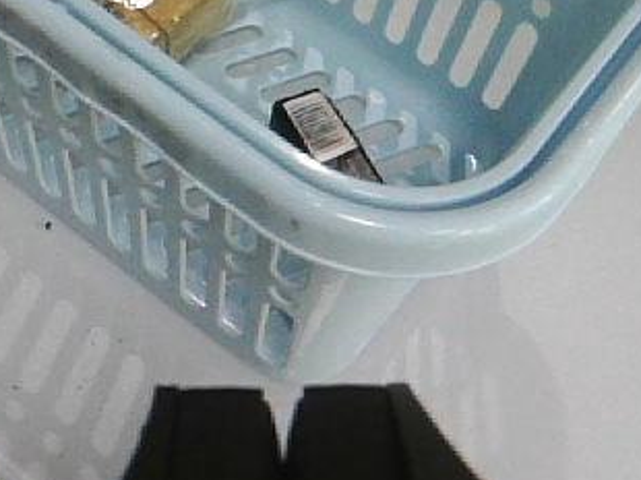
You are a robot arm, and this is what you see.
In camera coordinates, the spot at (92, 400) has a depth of 405 mm.
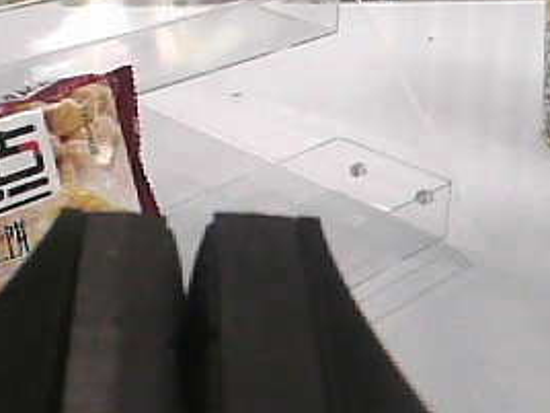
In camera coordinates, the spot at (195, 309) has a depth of 103 mm.
